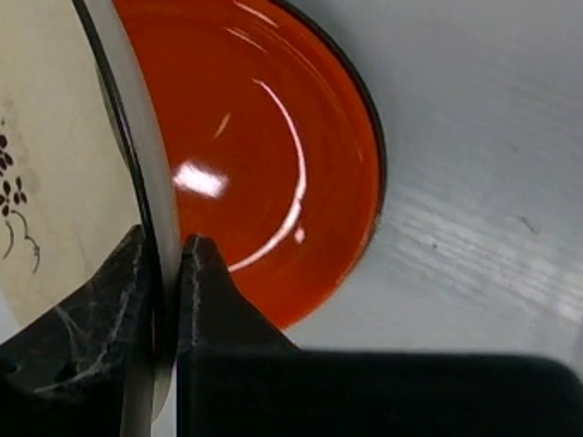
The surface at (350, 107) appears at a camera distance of 23 centimetres.
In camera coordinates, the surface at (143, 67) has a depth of 24 centimetres.
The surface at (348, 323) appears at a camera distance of 29 centimetres.
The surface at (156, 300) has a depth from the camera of 12 centimetres.
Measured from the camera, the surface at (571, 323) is 29 centimetres away.
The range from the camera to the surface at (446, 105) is 24 centimetres.
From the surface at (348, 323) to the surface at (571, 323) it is 9 centimetres.
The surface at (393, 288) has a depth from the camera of 28 centimetres.
